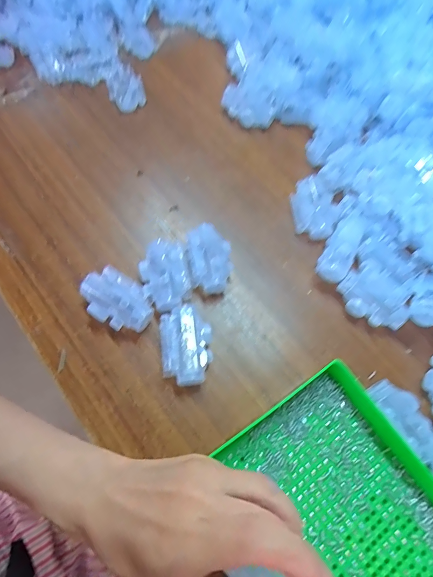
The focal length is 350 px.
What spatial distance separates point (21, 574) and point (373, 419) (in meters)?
0.340

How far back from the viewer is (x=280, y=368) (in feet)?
1.091

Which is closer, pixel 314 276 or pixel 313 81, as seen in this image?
pixel 314 276

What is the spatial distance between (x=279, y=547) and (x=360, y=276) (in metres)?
0.262

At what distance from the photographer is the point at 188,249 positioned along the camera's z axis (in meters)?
0.343

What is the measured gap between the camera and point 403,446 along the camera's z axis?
0.291m

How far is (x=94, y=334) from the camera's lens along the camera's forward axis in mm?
334

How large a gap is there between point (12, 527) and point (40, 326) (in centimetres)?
19.8

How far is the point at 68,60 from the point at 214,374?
439 millimetres

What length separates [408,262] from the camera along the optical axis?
1.179 feet

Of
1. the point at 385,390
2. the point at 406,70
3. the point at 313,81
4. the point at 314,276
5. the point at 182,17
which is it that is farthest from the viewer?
the point at 182,17

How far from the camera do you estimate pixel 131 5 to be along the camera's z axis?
0.506 metres

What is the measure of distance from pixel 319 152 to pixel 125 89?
26.0 cm

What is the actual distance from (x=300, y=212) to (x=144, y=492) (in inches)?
12.10

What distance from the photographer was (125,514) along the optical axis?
19.9 cm

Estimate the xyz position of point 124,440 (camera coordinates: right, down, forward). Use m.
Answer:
(-0.078, 0.128, 0.297)

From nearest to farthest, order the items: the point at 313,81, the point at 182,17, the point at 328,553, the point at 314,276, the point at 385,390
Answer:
the point at 328,553 → the point at 385,390 → the point at 314,276 → the point at 313,81 → the point at 182,17

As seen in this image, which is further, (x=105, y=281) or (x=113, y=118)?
(x=113, y=118)

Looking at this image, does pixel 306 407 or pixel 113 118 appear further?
pixel 113 118

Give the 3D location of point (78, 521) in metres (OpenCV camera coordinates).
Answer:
(-0.083, 0.139, 0.210)

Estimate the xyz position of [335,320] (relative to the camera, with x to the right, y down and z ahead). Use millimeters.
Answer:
(122, 33, 358)

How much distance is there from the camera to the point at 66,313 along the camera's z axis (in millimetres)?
340

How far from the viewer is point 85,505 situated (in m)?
0.212
